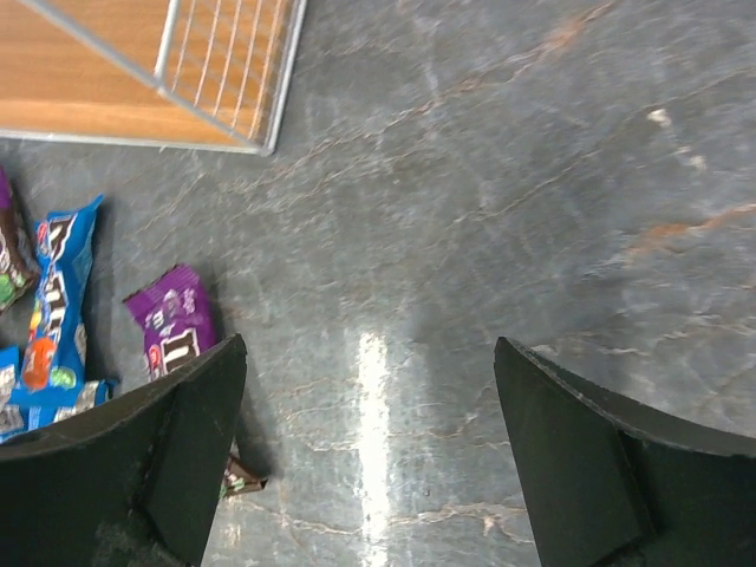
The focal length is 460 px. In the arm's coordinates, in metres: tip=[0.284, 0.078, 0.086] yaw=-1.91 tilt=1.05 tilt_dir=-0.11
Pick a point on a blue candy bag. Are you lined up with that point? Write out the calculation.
Blue candy bag: at (51, 378)
Where the gripper would land if lowered vertically: (428, 348)
Error right in the image ≈ -0.223 m
Error up in the image ≈ -0.017 m
Image right, in the arm's axes = (cos(yaw), sin(yaw)) = (cos(-1.91), sin(-1.91)) = (-0.333, -0.943)
Image up, in the arm's axes = (-sin(yaw), cos(yaw)) = (0.943, -0.333)
Move = error right · image right + error up · image up = -0.223 · (-0.333, -0.943) + (-0.017) · (0.943, -0.333) = (0.058, 0.216) m
Target = tip + move = (0.284, 0.078) + (0.058, 0.216) = (0.342, 0.294) m
Distance to move = √(0.058² + 0.216²) = 0.224 m
Lined up (within 0.02 m)? 0.224 ≥ 0.02, so no
